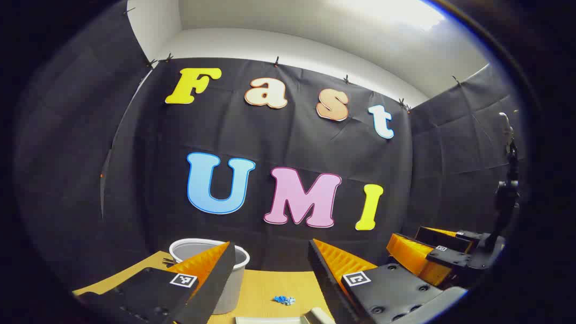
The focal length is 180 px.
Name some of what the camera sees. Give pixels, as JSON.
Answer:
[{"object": "broom", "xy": [322, 318]}, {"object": "bin", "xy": [235, 290]}, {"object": "trash", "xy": [283, 300]}]

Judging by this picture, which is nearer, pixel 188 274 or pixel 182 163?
pixel 188 274

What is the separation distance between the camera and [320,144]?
832 mm

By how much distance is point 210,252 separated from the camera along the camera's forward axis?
101 millimetres

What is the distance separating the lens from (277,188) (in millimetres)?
757

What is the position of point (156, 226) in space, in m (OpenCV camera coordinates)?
(-0.657, 0.367, 0.618)

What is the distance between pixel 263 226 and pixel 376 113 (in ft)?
3.114

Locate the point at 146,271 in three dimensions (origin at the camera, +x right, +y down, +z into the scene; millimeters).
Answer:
(-72, 65, 48)

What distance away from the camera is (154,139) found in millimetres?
687

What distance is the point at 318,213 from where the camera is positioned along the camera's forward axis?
772 mm

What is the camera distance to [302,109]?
2.778ft

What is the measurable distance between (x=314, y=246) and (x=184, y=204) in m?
0.757

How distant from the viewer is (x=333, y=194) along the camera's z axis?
2.611 ft

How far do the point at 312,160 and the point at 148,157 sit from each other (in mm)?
846

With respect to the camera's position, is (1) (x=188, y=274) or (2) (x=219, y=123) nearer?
(1) (x=188, y=274)

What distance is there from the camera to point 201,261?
8.4 centimetres

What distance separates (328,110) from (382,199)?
628 millimetres
